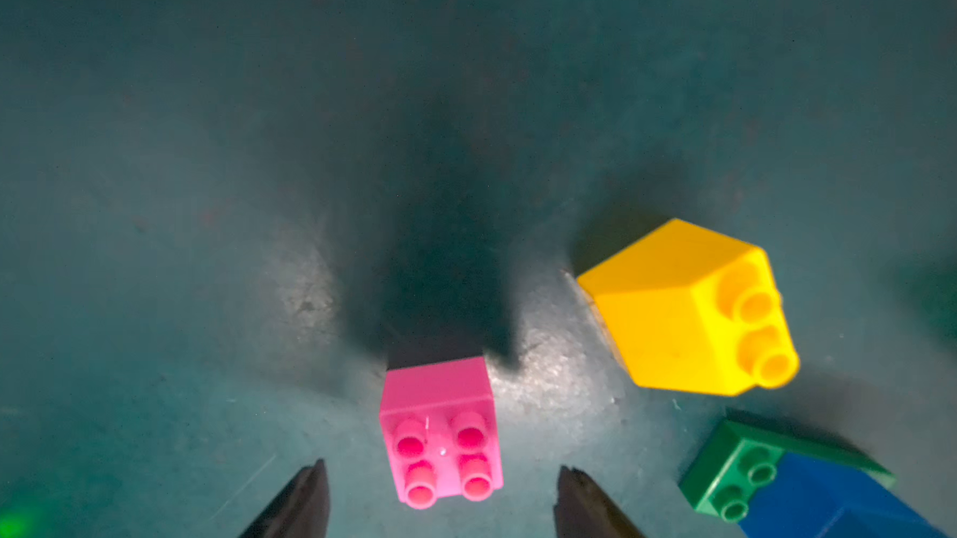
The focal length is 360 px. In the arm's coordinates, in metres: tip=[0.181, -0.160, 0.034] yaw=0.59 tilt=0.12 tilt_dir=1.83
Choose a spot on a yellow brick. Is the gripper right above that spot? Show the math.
Yellow brick: pixel (686, 297)
Where the gripper would land: (443, 474)
Gap right in the picture ≈ 0.054 m
Gap up in the picture ≈ 0.052 m
Picture right, in the arm's axes = (cos(yaw), sin(yaw)) = (cos(0.59), sin(0.59)) = (0.831, 0.556)
Picture up, in the arm's axes = (-sin(yaw), cos(yaw)) = (-0.556, 0.831)
Move = gap right * picture right + gap up * picture up = 0.054 * (0.831, 0.556) + 0.052 * (-0.556, 0.831) = (0.016, 0.073) m
Target = tip + move = (0.181, -0.160) + (0.016, 0.073) = (0.197, -0.087) m
Distance to move = sqrt(0.016^2 + 0.073^2) = 0.075 m
Lined up (within 0.02 m)? 0.075 >= 0.02, so no
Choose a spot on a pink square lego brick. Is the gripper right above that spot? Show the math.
Pink square lego brick: pixel (436, 415)
Where the gripper would land: (443, 474)
Gap right in the picture ≈ -0.002 m
Gap up in the picture ≈ 0.017 m
Picture right, in the arm's axes = (cos(yaw), sin(yaw)) = (cos(0.59), sin(0.59)) = (0.831, 0.556)
Picture up, in the arm's axes = (-sin(yaw), cos(yaw)) = (-0.556, 0.831)
Move = gap right * picture right + gap up * picture up = -0.002 * (0.831, 0.556) + 0.017 * (-0.556, 0.831) = (-0.011, 0.013) m
Target = tip + move = (0.181, -0.160) + (-0.011, 0.013) = (0.170, -0.147) m
Distance to move = sqrt((-0.011)^2 + 0.013^2) = 0.017 m
Lined up (within 0.02 m)? 0.017 < 0.02, so yes
